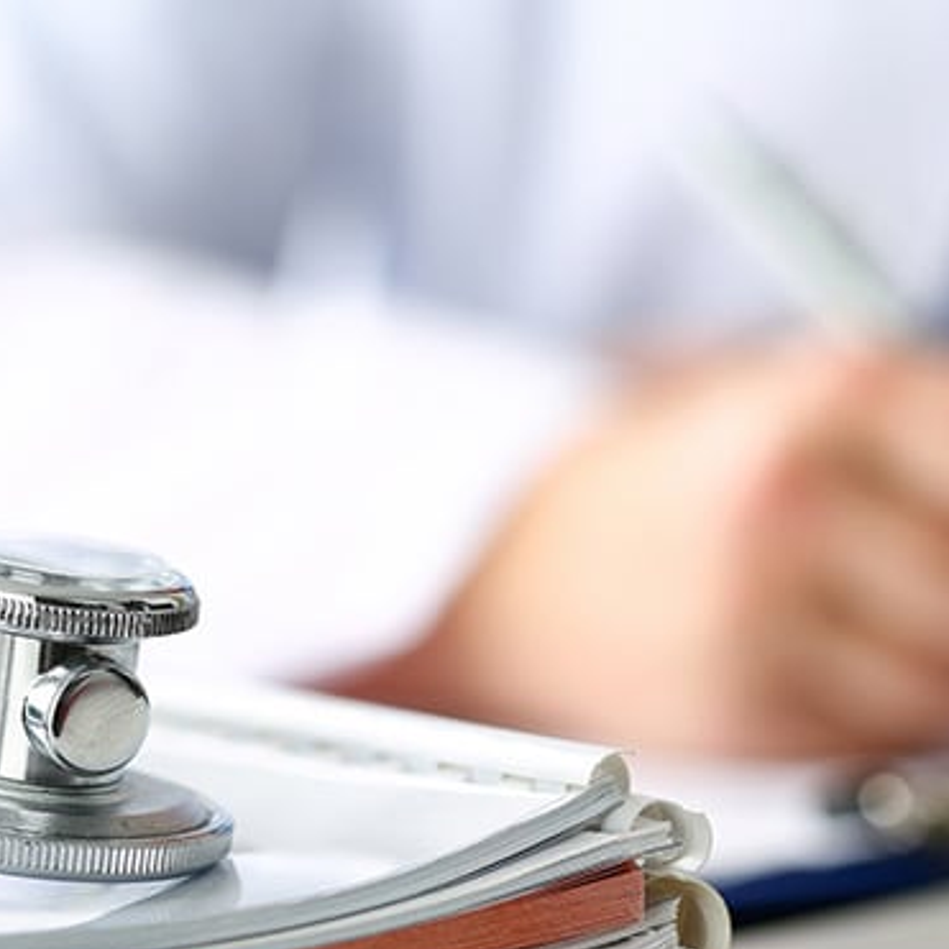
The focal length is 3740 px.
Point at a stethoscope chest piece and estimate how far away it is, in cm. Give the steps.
Position in the image: (44, 722)
Edge pixels: (29, 870), (65, 543)
Size in the image = sqrt((65 - 29)**2 + (870 - 543)**2) = 329 px
Physical size ~ 3.3 cm
Distance = focal length * physical size / size in the image = 3740 * 3.3 / 329 = 37.5 cm
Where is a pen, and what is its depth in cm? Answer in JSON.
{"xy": [888, 313], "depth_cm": 73.1}
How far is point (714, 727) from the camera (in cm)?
63.4
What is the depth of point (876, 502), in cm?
65.6
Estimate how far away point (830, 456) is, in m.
0.659
